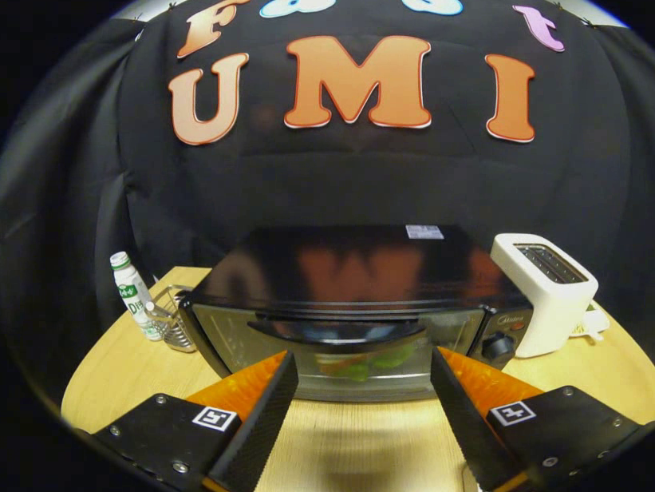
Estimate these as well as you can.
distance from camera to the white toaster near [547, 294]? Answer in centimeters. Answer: 23.9 cm
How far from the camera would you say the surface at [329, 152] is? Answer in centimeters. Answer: 56.8 cm
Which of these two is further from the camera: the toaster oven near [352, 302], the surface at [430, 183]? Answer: the surface at [430, 183]
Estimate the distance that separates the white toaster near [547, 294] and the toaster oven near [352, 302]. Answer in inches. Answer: 10.3 in
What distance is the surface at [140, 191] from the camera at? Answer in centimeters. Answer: 68.9 cm
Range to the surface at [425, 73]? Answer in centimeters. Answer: 45.1 cm
